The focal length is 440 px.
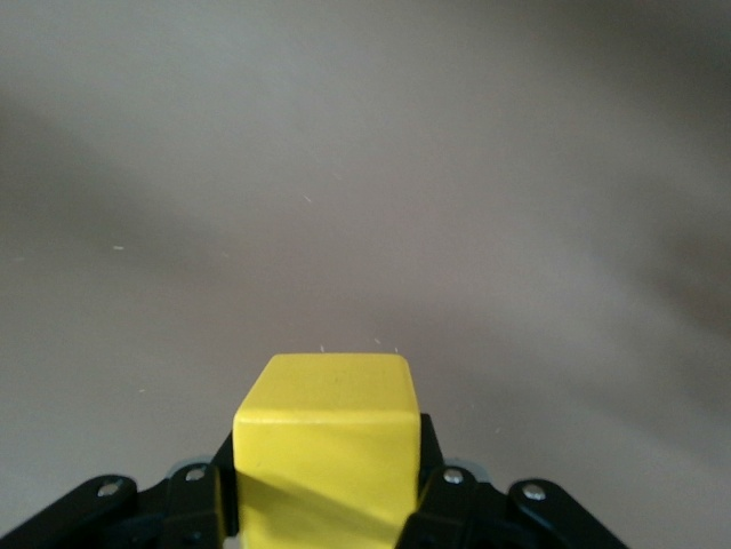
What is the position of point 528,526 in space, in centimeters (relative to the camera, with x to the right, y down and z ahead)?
(3.7, 5.8, 10.1)

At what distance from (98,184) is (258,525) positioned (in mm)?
390

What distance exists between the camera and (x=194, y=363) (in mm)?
439

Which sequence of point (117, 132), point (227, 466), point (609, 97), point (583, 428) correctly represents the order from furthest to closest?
point (583, 428)
point (117, 132)
point (609, 97)
point (227, 466)

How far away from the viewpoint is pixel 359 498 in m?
0.127

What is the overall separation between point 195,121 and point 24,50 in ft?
0.537

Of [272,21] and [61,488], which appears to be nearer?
[272,21]

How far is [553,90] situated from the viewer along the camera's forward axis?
1.237 feet

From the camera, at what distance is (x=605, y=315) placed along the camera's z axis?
16.16 inches

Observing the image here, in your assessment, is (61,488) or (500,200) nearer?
(500,200)

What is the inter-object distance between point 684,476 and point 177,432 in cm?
51.4

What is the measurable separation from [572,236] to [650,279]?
0.275 feet

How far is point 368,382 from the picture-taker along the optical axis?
143mm

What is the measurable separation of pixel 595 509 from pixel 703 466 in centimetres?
11.2

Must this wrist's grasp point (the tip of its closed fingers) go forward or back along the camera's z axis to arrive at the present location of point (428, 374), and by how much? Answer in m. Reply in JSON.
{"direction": "forward", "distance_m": 0.265}

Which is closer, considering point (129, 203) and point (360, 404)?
point (360, 404)

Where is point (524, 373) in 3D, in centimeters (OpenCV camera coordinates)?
(15.1, 9.3, 42.4)

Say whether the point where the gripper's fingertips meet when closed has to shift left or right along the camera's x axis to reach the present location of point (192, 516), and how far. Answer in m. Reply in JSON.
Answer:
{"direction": "left", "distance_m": 0.027}

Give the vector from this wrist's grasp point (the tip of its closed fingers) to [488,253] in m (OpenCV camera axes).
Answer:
(0.121, -0.081, 0.241)

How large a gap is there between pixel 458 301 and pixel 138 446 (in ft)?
1.191

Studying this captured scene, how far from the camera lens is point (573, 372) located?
1.384 feet

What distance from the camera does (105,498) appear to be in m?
0.104

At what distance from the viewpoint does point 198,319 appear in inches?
16.94

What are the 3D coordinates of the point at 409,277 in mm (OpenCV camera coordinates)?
(38, 1, 413)

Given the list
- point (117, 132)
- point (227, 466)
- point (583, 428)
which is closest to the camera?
point (227, 466)

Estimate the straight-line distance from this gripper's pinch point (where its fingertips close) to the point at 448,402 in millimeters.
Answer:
291

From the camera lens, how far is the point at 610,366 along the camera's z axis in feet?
1.375
